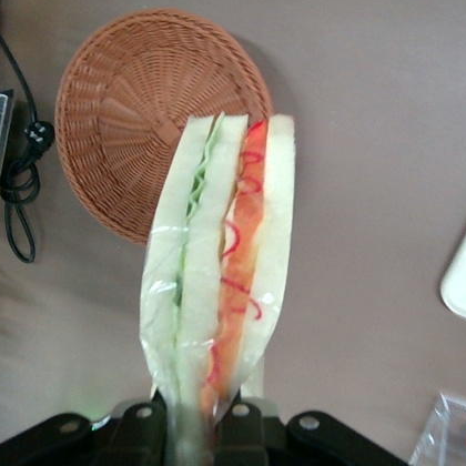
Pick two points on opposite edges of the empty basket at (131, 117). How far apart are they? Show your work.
Actual size ~ 28.1 cm
Edge pixels: (72, 186), (224, 30)
Size in pixels = sqrt((224 - 72)**2 + (186 - 30)**2) = 218 px
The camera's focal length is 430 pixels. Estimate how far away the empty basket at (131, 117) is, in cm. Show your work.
Depth = focal length * actual size / size in pixels = 430 * 28.1 / 218 = 55.4 cm
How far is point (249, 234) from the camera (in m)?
0.15
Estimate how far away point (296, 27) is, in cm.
51.3
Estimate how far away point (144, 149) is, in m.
0.58
